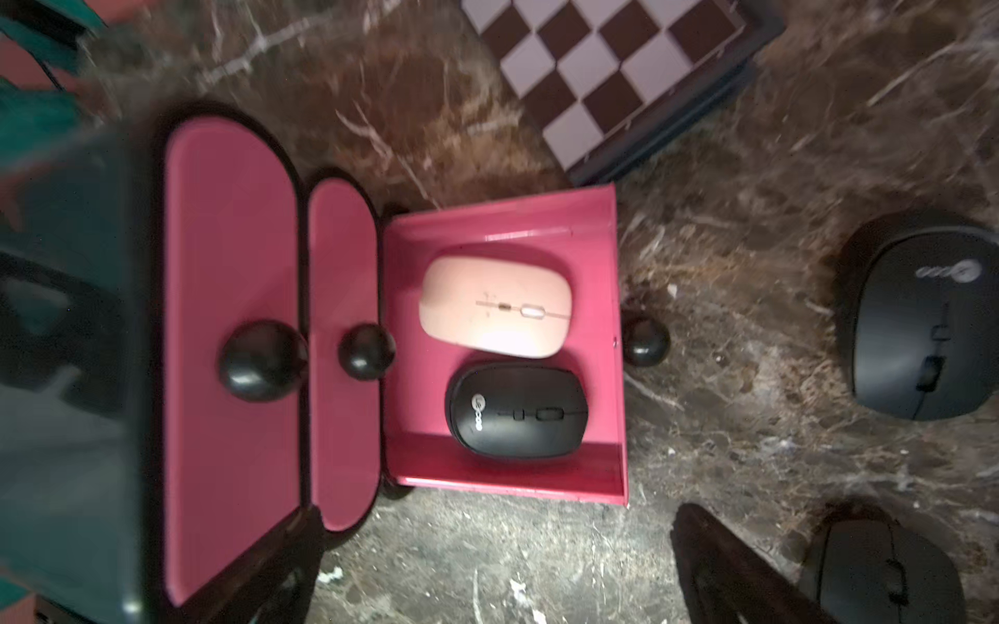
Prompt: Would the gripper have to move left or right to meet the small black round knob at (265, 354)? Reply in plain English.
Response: The side of the gripper that the small black round knob at (265, 354) is on is the left.

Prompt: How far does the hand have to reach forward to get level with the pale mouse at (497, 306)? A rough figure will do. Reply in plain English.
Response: Depth-wise, along the approach, the pale mouse at (497, 306) lies in front of the fingers by 15 centimetres.

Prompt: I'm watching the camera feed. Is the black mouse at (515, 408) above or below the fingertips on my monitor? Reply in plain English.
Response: The black mouse at (515, 408) appears above the fingertips in the 2D image.

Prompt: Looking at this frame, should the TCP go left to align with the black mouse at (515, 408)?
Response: no

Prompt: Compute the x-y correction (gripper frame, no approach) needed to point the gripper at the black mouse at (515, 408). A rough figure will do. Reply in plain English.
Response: In gripper coordinates, pointing the fingers straight at the black mouse at (515, 408) calls for a shift of 1 centimetre to the right and 6 centimetres down.

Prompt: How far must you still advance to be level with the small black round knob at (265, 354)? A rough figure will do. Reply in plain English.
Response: The forward distance from the fingertips along the gripper's pointing direction to the small black round knob at (265, 354) is 5 centimetres.

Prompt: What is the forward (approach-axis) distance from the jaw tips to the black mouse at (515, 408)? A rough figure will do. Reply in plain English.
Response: To be level with the black mouse at (515, 408), the gripper must still advance 12 centimetres.

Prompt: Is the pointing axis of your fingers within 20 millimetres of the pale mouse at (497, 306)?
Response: yes

